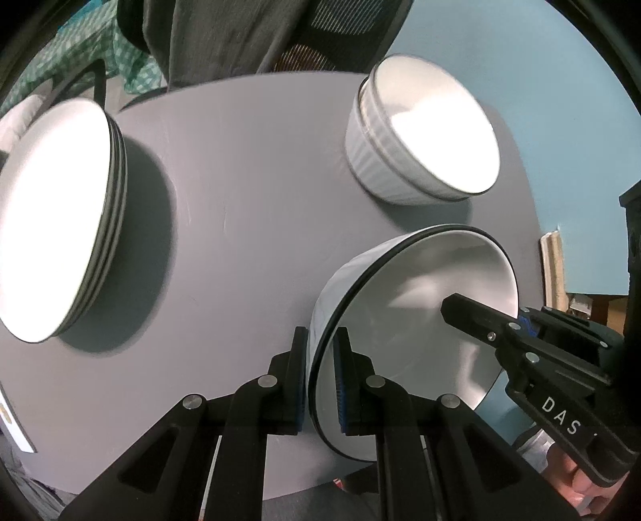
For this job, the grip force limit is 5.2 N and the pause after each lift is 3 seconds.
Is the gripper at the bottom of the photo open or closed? It is slightly open, with a small gap between its jaws.
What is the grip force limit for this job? 5.2 N
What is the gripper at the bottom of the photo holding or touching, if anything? Its jaws are around the rim of the large white bowl with a dark edge.
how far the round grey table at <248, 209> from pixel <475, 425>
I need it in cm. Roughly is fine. 16 centimeters
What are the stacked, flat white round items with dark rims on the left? A stack of plates
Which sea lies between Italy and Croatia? The Adriatic Sea
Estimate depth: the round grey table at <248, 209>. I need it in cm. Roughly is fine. The round grey table at <248, 209> sits about 15 centimeters away.
